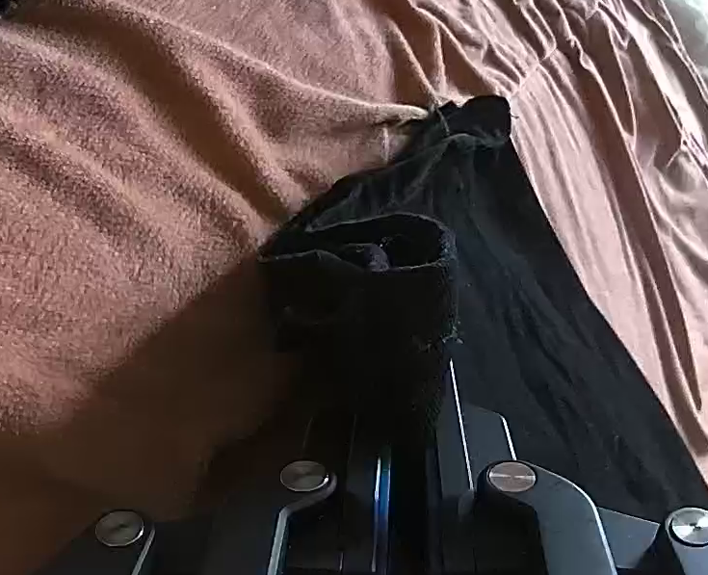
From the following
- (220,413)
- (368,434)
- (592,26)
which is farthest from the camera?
(592,26)

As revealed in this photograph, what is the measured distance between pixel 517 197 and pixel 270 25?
0.15 metres

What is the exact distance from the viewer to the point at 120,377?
0.455 feet

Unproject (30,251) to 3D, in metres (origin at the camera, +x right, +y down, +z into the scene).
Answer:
(-0.080, -0.006, 0.130)

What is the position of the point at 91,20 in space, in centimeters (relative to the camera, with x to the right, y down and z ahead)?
(-8.2, -7.8, 15.4)

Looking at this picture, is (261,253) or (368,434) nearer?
(368,434)

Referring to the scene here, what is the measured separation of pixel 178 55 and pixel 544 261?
204mm

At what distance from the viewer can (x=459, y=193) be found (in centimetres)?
24.5

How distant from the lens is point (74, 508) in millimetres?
119

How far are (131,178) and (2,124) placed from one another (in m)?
0.04

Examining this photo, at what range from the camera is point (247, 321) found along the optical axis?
17.2 centimetres

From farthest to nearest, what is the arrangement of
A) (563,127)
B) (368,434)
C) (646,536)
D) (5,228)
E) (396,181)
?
(563,127)
(396,181)
(5,228)
(368,434)
(646,536)

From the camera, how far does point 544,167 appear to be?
14.13 inches

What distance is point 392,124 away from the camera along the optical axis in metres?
0.25

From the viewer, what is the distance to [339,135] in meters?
0.23

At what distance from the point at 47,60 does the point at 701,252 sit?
24.16 inches

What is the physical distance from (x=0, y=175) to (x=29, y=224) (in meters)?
0.01

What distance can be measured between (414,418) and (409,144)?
0.17 m

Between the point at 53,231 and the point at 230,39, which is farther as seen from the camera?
the point at 230,39

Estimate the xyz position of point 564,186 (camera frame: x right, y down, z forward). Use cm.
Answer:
(14.1, -6.6, 37.3)

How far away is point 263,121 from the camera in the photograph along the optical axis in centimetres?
20.1

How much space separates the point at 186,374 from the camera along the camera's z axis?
6.03 inches

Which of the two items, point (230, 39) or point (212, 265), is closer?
point (212, 265)
